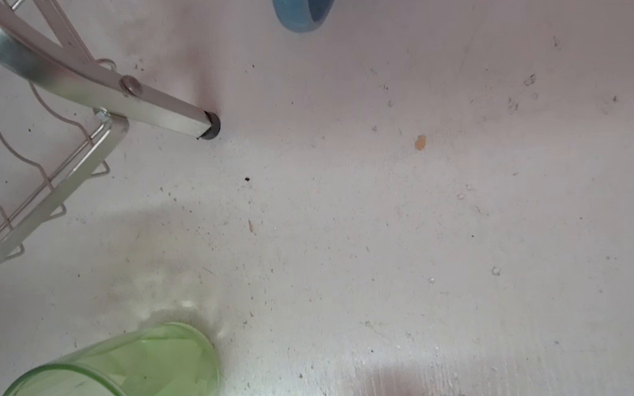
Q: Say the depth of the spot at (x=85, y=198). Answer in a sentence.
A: By my estimate, the spot at (x=85, y=198) is 27.0 cm from the camera.
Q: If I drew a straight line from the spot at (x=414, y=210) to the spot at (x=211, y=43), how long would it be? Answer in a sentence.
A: The vector from the spot at (x=414, y=210) to the spot at (x=211, y=43) has a length of 15.5 cm.
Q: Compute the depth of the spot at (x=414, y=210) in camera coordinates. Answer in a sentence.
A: The distance between the lens and the spot at (x=414, y=210) is 23.0 cm.
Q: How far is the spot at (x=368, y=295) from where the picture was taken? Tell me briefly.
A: The spot at (x=368, y=295) sits 23.6 cm from the camera.
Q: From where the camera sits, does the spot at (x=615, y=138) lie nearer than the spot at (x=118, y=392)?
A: nope
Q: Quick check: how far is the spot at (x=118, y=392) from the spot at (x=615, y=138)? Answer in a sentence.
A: The actual distance between the spot at (x=118, y=392) and the spot at (x=615, y=138) is close to 25.9 cm.
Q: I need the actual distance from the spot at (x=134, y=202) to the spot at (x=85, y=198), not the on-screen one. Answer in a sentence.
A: The direct distance between the spot at (x=134, y=202) and the spot at (x=85, y=198) works out to 3.7 cm.
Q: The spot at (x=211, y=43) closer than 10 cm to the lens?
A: nope
